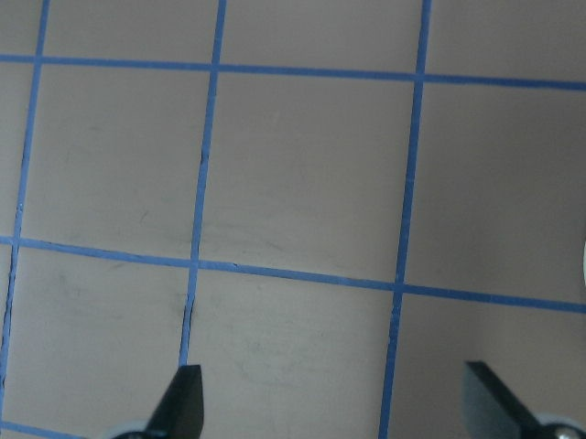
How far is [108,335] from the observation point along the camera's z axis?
1.716 feet

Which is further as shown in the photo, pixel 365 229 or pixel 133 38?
pixel 133 38

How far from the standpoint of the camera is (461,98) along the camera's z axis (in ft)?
1.540

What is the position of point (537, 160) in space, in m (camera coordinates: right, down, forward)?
(0.260, -0.063, 0.456)

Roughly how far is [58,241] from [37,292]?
7.0 cm

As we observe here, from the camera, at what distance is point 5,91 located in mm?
553

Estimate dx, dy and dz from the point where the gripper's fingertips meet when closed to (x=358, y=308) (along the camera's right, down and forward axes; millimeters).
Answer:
(58, 44, 319)

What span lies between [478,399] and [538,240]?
382 millimetres

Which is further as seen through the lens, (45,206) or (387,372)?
(45,206)

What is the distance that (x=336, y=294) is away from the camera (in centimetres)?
48.4

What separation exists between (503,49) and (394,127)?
144 millimetres

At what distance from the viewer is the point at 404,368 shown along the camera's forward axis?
0.471 metres

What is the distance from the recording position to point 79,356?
0.528 meters

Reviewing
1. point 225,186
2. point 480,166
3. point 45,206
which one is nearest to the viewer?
point 480,166

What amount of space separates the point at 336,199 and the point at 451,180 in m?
0.129

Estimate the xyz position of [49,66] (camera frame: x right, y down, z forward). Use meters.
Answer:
(-0.319, -0.197, 0.545)

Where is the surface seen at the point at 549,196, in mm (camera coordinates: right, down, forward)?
(271, -24, 453)

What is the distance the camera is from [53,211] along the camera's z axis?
539mm

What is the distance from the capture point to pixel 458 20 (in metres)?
0.472

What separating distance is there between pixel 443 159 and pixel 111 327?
1.456ft

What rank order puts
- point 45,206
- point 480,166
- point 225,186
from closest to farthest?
point 480,166 < point 225,186 < point 45,206

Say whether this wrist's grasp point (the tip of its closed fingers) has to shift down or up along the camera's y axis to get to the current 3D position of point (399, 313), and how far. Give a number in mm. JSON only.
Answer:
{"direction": "down", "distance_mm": 47}

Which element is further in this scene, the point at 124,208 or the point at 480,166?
the point at 124,208

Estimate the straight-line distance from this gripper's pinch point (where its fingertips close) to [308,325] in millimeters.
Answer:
333

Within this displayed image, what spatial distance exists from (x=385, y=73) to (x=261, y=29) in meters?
0.157

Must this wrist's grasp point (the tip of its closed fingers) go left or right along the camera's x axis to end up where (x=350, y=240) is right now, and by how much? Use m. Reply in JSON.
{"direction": "right", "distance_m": 0.049}

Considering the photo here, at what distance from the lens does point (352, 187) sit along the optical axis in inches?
19.06
